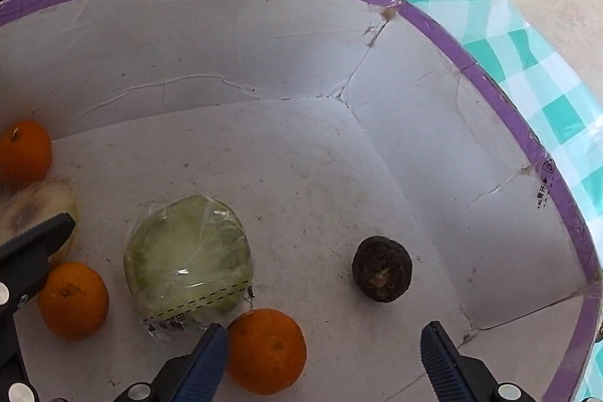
Input: If the robot exchanged the positions of the dark round fruit at (382, 269) and the wrapped green fruit at (190, 261), would the wrapped green fruit at (190, 261) appear on the left or right of the dark round fruit at (382, 269)?
Output: right
Input: If this photo were rotated a full 360 degrees, would the dark round fruit at (382, 269) end up to the right or left of the wrapped green fruit at (190, 261)?
Output: right
